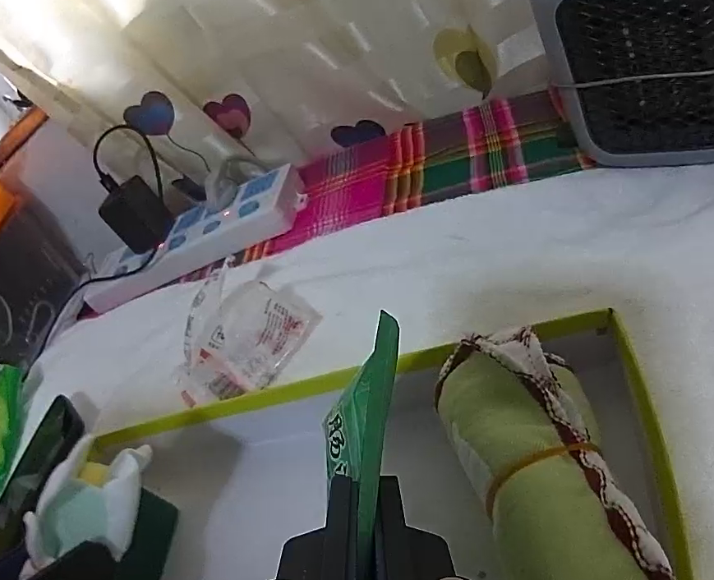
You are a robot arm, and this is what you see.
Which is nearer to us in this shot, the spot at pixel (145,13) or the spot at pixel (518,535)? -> the spot at pixel (518,535)
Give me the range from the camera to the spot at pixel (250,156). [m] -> around 0.482 m
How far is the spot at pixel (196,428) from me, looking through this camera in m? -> around 0.231 m
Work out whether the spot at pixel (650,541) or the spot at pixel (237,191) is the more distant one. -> the spot at pixel (237,191)
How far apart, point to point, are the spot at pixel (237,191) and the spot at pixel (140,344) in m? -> around 0.166 m
